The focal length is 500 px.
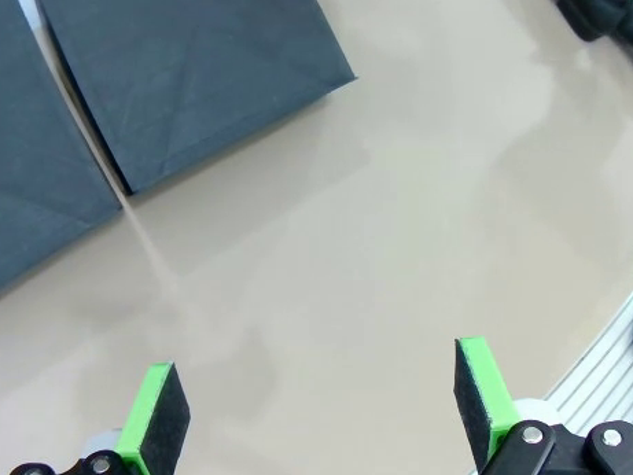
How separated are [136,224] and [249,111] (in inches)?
5.39

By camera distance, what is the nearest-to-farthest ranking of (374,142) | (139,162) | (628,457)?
(628,457)
(139,162)
(374,142)

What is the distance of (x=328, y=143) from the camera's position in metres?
0.471

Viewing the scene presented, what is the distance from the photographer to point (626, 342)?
70.9 cm

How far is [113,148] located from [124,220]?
0.081m

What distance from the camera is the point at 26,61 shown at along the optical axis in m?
0.308

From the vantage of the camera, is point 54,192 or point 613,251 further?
point 613,251

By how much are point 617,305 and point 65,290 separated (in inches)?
24.06

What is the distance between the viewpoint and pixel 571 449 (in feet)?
0.301

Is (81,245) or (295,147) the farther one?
(295,147)

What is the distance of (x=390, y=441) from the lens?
0.437 metres

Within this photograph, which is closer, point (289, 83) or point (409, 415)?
point (289, 83)

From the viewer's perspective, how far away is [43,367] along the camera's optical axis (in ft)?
1.198

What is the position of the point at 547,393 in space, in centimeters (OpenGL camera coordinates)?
(25.5, -17.4, -49.3)

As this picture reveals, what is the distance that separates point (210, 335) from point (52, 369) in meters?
0.141

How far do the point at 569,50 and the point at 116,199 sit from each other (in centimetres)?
60.6

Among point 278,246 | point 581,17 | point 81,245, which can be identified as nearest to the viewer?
point 81,245

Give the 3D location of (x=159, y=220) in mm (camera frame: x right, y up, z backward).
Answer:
(-135, 14, -415)

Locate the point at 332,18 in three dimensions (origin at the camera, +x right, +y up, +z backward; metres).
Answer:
(0.018, 0.234, -0.498)

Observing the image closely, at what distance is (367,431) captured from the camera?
0.433 metres

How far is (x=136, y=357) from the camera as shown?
39.0 cm

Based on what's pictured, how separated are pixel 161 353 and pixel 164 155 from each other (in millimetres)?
164

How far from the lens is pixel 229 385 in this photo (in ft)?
1.338
